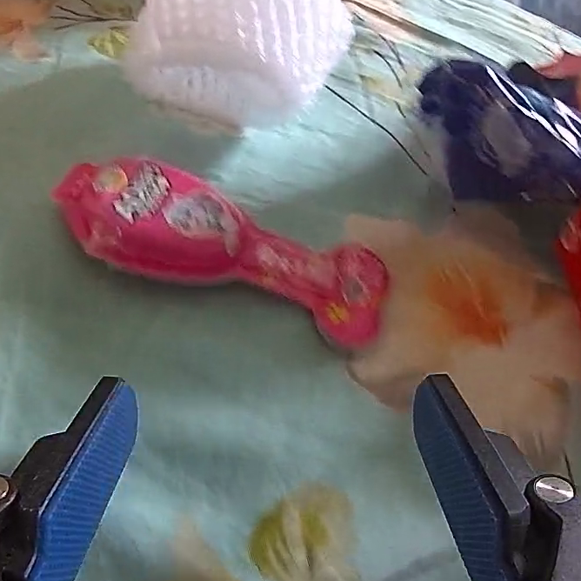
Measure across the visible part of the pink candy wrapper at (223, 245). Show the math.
True size ~ 10.8 cm
Edges: (57, 185), (385, 303)
Size in pixels = sqrt((385 - 57)**2 + (303 - 185)**2) = 349 px
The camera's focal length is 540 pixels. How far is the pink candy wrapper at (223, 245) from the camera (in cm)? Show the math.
Depth = focal length * true size / size in pixels = 540 * 10.8 / 349 = 16.7 cm
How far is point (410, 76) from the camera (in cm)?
25.1
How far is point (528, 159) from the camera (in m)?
0.161
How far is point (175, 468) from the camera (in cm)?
12.3
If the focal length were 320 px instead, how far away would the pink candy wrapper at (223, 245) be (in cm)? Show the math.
Depth = focal length * true size / size in pixels = 320 * 10.8 / 349 = 9.9 cm
